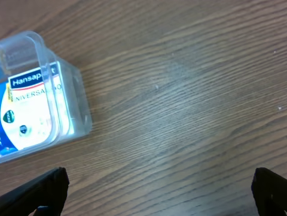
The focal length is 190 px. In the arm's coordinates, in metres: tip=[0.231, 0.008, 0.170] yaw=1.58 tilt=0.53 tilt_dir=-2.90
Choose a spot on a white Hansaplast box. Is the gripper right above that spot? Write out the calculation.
White Hansaplast box: at (32, 102)
Where the gripper would land: (175, 142)
Offset right in the image ≈ -0.192 m
Offset up in the image ≈ 0.055 m
Image right, in the arm's axes = (cos(yaw), sin(yaw)) = (cos(1.58), sin(1.58)) = (-0.009, 1.000)
Image up, in the arm's axes = (-sin(yaw), cos(yaw)) = (-1.000, -0.009)
Move = offset right × image right + offset up × image up = -0.192 × (-0.009, 1.000) + 0.055 × (-1.000, -0.009) = (-0.053, -0.192) m
Goal = tip + move = (0.231, 0.008) + (-0.053, -0.192) = (0.178, -0.184) m
Length of the move = √((-0.053)² + (-0.192)²) = 0.199 m
Lined up (within 0.02 m)? 0.199 ≥ 0.02, so no
